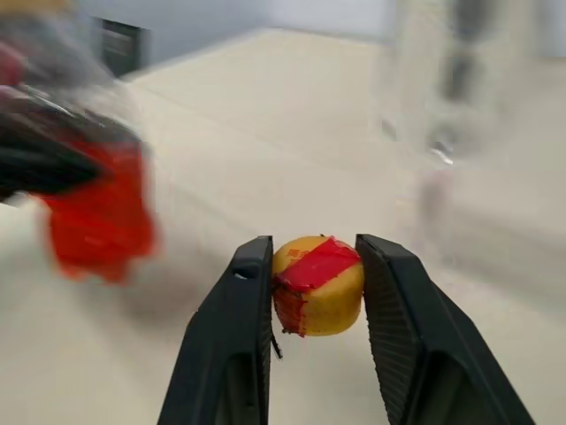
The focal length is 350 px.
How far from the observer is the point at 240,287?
0.229 feet

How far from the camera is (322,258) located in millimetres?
89

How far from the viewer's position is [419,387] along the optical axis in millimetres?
63

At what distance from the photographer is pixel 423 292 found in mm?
68

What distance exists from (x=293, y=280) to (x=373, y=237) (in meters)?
0.025

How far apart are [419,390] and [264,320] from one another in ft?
0.102

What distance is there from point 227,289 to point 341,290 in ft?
0.095

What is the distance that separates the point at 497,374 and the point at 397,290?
2.1 cm

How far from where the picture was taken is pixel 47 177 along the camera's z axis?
15.6 centimetres

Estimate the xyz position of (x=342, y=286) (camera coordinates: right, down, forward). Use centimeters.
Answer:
(1.5, 1.7, 8.4)

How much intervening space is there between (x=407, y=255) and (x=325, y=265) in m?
0.020

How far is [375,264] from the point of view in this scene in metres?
0.081

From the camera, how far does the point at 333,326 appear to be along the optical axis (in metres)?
0.086

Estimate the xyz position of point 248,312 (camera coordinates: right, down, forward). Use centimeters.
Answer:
(-0.6, 1.8, 6.5)

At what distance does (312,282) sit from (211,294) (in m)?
0.025

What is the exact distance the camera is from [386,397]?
0.244 ft

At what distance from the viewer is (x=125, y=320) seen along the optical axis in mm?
245

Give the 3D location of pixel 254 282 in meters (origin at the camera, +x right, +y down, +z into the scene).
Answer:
(-0.005, 0.014, 0.071)
